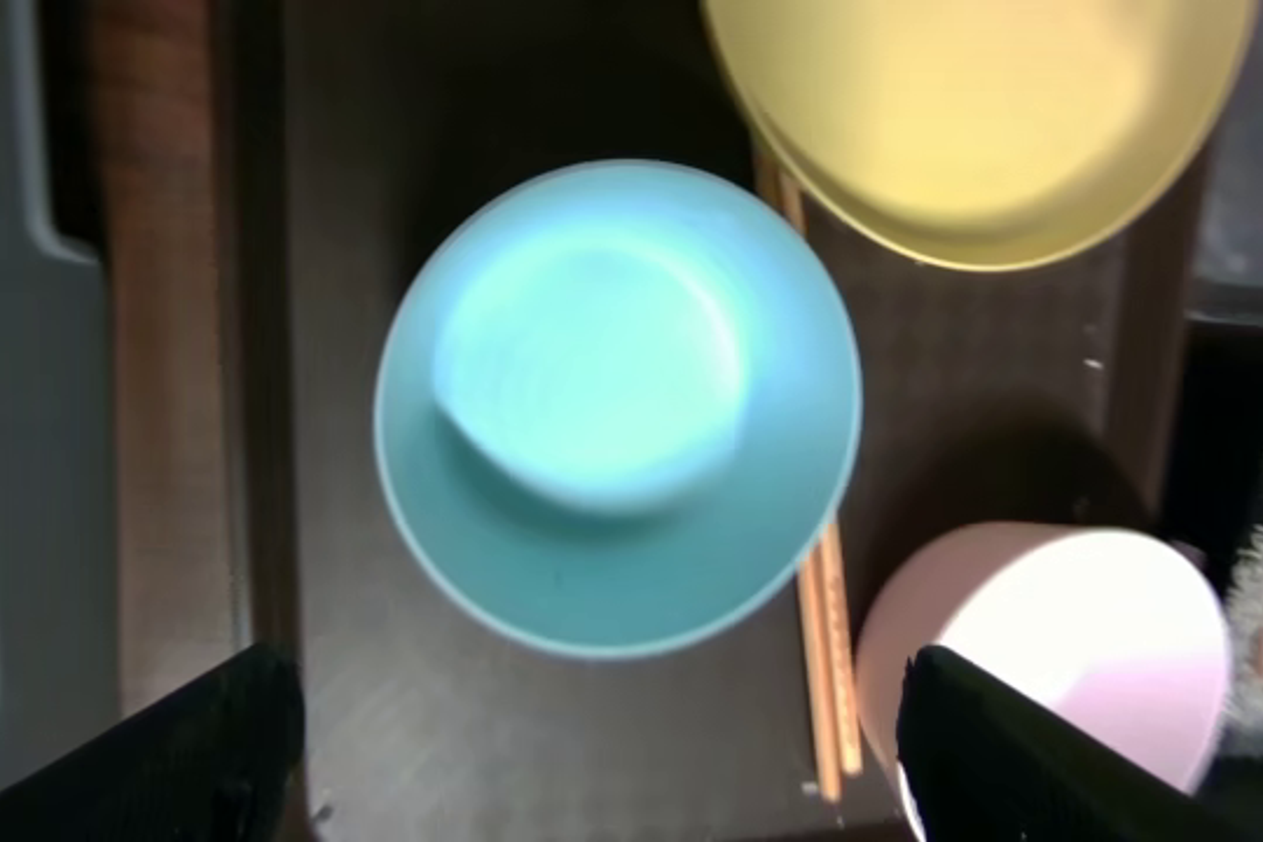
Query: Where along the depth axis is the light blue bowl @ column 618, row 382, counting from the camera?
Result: About 22.3 cm.
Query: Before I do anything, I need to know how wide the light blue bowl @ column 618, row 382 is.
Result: 11.8 cm or so.
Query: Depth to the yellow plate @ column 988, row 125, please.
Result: It's roughly 23.7 cm from the lens.
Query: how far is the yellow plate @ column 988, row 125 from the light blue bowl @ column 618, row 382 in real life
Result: I'd say 14.3 cm.
